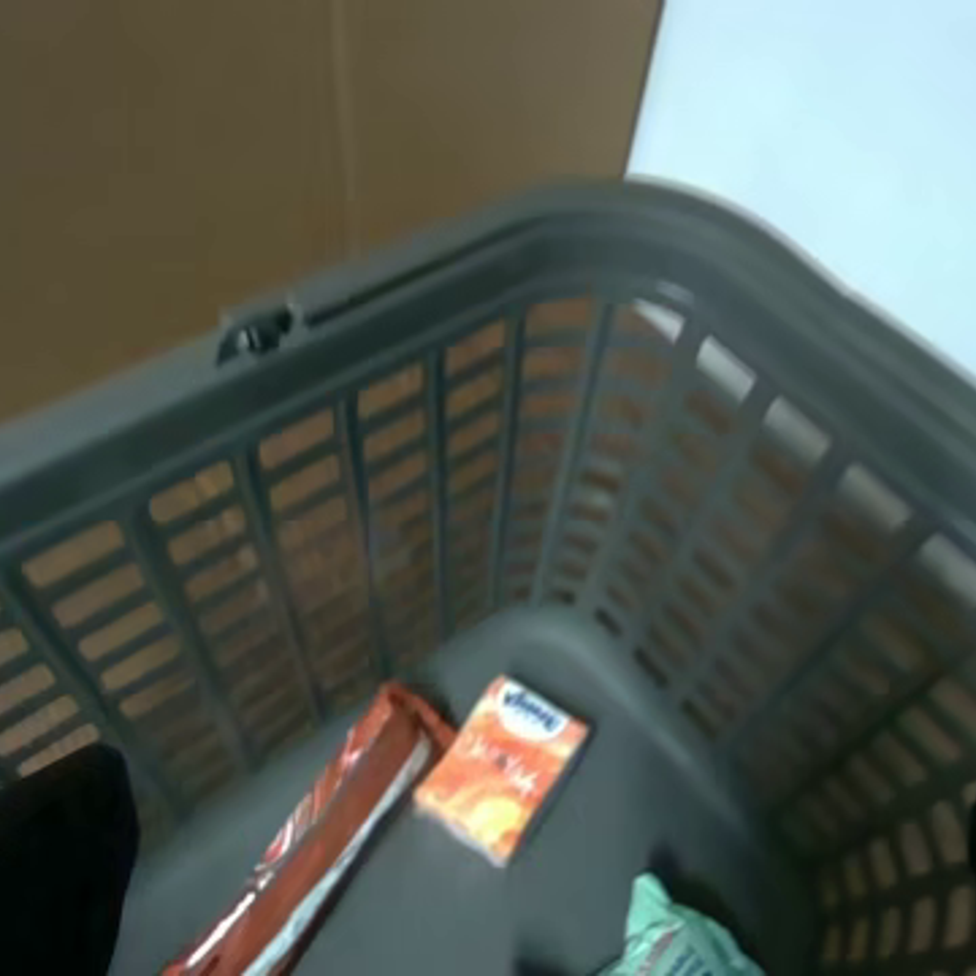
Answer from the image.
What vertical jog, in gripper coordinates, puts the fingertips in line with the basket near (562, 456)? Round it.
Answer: 0.08 m down
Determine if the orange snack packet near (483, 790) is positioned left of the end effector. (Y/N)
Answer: Y
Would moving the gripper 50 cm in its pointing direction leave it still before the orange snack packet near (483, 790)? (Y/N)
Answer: N
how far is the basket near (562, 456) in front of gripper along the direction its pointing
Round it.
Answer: 0.28 m
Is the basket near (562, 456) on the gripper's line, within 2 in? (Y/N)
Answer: N
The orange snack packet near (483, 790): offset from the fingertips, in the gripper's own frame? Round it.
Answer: 0.03 m left, 0.22 m down, 0.23 m forward
